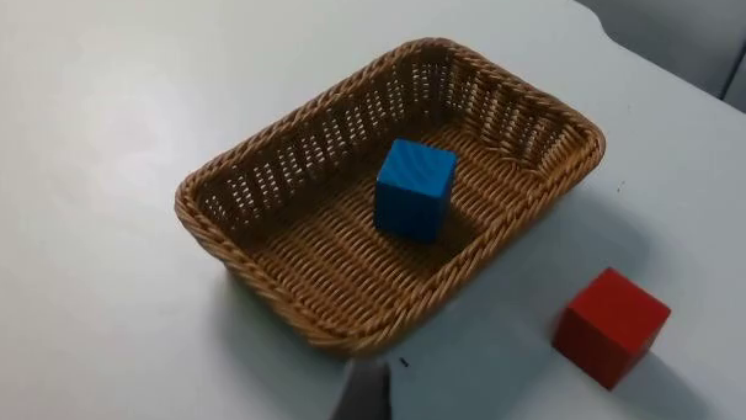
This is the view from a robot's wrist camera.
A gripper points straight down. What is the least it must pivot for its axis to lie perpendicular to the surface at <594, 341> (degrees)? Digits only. 90
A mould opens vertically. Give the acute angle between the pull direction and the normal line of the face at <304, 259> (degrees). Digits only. 1
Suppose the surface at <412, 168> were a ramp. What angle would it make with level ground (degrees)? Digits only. 1
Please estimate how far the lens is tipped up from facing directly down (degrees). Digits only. 42
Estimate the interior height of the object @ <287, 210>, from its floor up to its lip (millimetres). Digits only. 58
